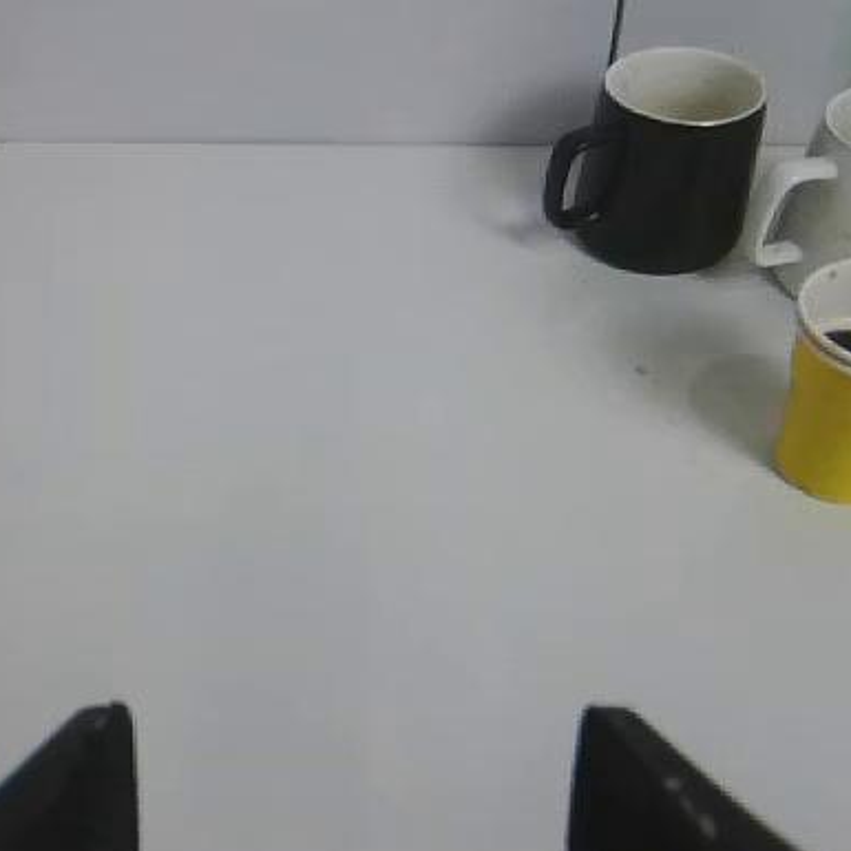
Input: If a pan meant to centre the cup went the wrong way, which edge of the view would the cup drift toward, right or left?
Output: right
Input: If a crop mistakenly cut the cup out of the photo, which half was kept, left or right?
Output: left
